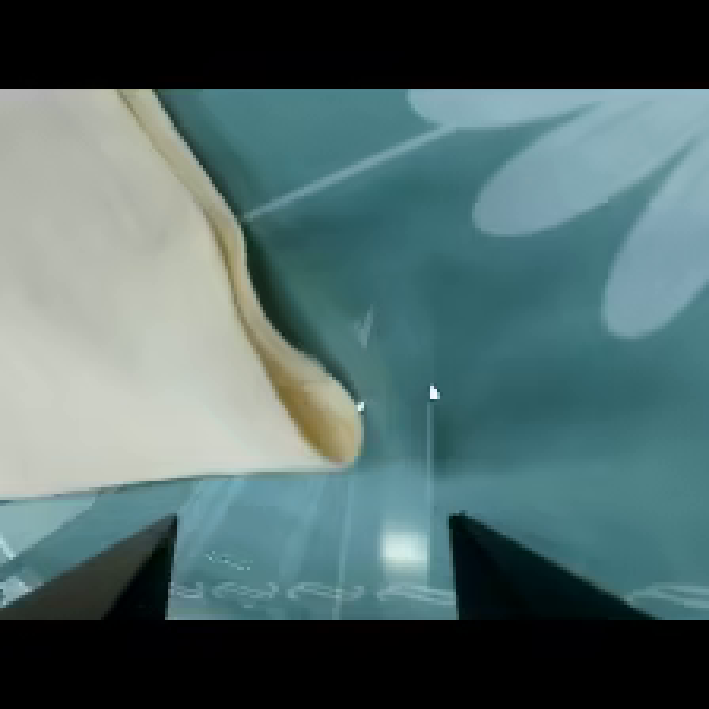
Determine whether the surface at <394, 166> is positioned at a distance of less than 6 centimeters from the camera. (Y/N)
N

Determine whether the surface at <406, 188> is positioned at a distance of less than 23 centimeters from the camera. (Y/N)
Y

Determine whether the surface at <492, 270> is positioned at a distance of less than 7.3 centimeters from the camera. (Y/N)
N

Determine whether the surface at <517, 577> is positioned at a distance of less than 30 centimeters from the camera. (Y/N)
Y

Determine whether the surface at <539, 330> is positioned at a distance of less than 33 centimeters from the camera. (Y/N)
Y

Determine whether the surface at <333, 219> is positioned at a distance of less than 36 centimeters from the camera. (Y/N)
Y

